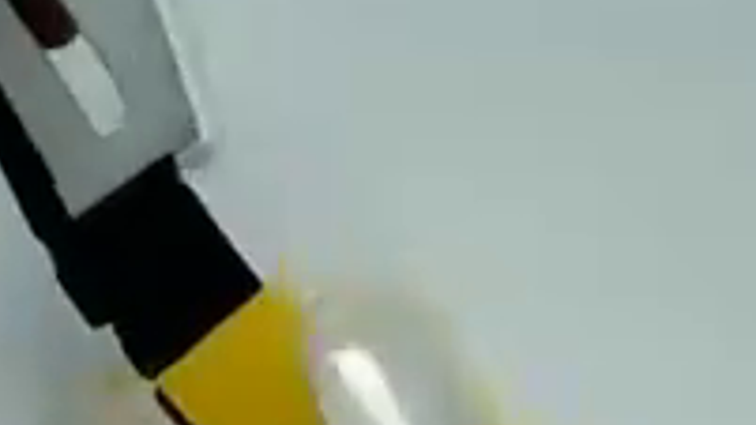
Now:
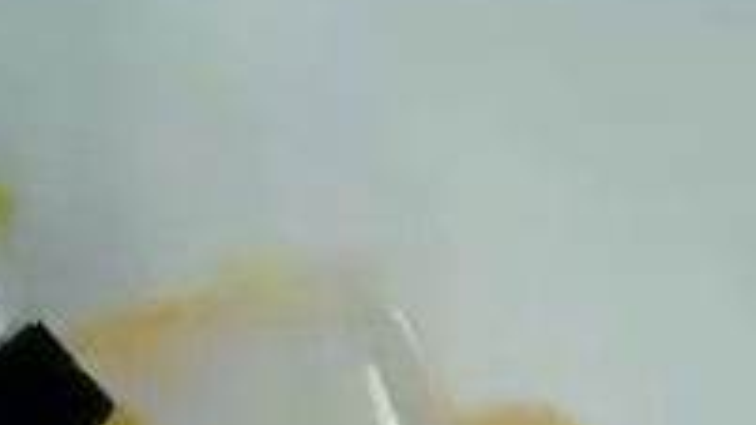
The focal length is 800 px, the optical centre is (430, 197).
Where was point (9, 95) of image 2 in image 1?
hidden
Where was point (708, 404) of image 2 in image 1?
[709, 413]
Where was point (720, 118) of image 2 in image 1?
[705, 150]
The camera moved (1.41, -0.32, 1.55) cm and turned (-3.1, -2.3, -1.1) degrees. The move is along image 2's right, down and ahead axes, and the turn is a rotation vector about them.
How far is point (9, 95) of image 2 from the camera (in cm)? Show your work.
Same point in image 1: hidden, so can't triangulate
Depth by eye ≈ 38.0 cm
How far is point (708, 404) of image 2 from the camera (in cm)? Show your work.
Same point in image 1: (709, 413)
Lens distortion: too large to triangulate
Depth by eye ≈ 21.5 cm
